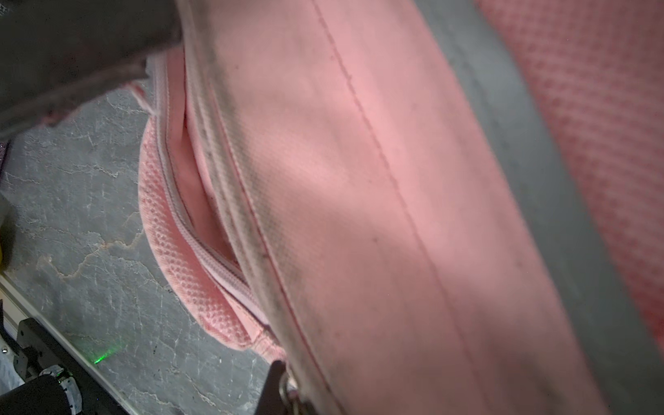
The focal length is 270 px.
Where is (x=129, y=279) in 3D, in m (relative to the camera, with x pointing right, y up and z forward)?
(-0.187, -0.062, 0.229)

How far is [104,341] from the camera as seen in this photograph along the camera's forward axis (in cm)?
24.4

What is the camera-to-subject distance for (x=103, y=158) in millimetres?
231

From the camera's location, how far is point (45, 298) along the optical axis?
269 mm

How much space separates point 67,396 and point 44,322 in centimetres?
9.1

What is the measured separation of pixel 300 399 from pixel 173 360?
0.690ft

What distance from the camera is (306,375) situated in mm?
77

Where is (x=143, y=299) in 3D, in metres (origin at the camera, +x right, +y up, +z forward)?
(-0.171, -0.078, 0.226)

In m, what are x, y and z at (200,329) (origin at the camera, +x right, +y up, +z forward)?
(-0.108, -0.093, 0.210)

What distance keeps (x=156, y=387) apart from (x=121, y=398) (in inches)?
2.20

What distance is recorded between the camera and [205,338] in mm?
208

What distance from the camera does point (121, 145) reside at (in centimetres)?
22.3

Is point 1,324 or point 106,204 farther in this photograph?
point 1,324

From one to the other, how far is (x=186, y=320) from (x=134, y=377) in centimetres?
9.4

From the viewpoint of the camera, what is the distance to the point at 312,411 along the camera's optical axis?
7.1cm

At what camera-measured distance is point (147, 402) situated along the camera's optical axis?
232mm

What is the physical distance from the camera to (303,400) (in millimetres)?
73

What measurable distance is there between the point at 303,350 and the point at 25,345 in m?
0.410

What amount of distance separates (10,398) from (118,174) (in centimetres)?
23.1
